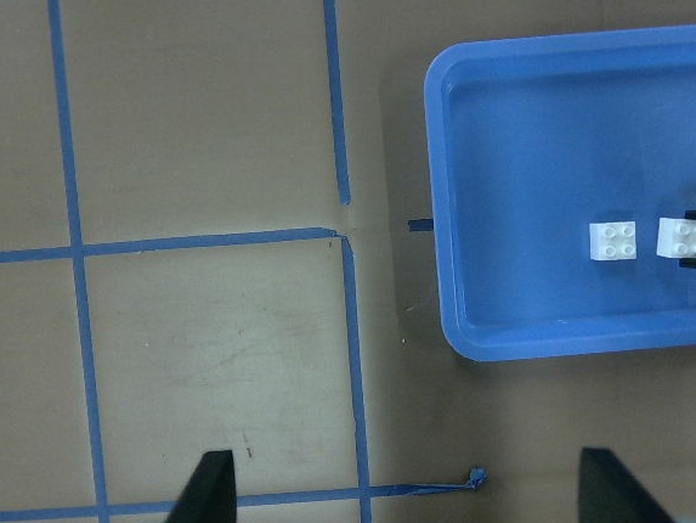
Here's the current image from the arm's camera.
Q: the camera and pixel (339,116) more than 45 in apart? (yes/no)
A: no
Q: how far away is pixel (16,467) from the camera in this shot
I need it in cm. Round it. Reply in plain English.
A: Pixel (16,467) sits 53 cm from the camera.
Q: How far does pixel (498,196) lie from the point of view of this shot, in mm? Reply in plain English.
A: The z-distance from the camera to pixel (498,196) is 493 mm.
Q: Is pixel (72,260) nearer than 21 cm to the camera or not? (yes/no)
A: no
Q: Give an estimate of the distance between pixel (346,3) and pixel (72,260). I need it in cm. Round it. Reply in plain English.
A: Straight-line distance, pixel (346,3) to pixel (72,260): 34 cm.
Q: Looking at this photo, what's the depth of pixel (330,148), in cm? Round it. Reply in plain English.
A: From where the picture was taken, pixel (330,148) is about 50 cm away.
